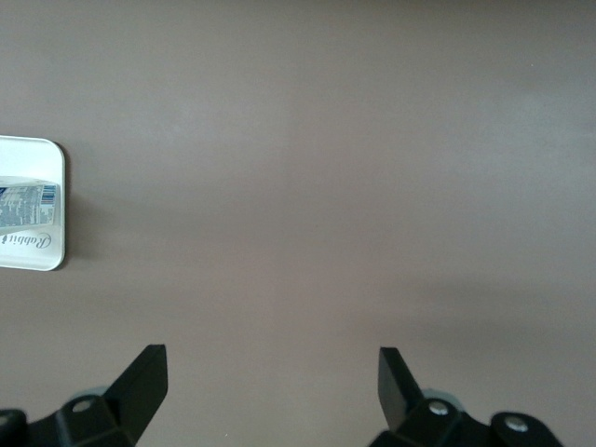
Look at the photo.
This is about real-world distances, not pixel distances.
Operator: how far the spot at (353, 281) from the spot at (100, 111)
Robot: About 49.4 centimeters, straight-line.
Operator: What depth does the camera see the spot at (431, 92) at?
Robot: Its depth is about 54.2 centimeters.
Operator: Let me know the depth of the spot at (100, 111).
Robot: That's 57.8 centimeters.
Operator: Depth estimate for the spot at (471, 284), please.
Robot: Maybe 57.3 centimeters.
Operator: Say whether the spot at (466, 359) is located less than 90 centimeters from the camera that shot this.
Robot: Yes
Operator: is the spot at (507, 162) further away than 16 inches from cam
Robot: Yes
